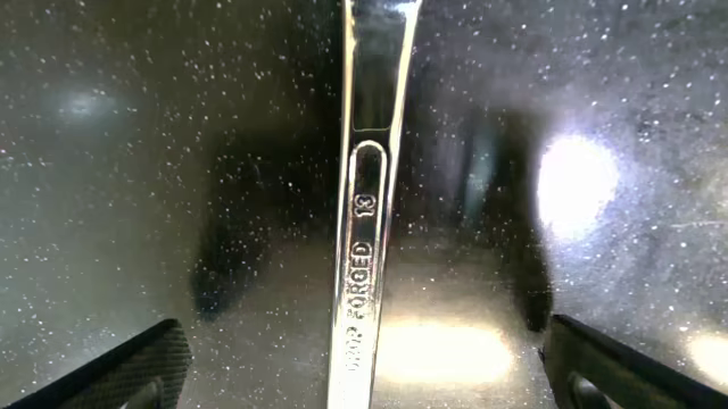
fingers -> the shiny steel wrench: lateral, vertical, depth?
Right by 0.004 m, then up by 0.075 m, then forward by 0.009 m
